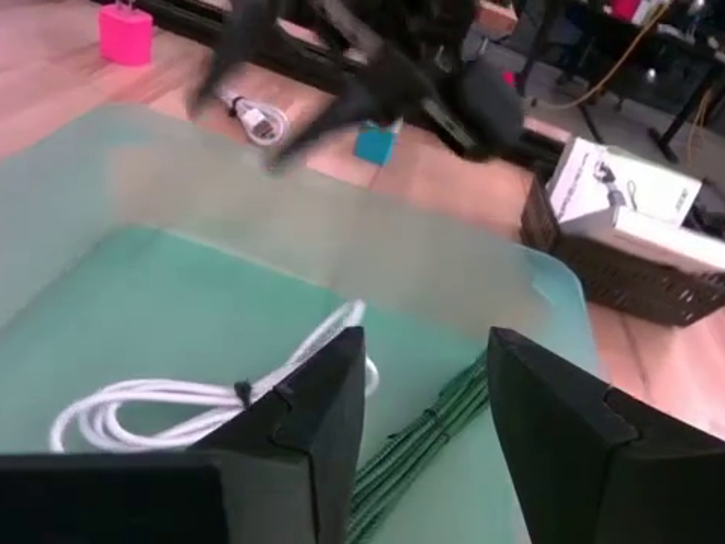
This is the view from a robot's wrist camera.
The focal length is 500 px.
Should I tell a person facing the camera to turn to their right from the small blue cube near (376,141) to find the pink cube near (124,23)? yes
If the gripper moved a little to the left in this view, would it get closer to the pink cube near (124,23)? yes
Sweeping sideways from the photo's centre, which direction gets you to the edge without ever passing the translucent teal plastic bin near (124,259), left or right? right
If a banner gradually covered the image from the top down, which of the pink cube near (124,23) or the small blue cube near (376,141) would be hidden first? the pink cube
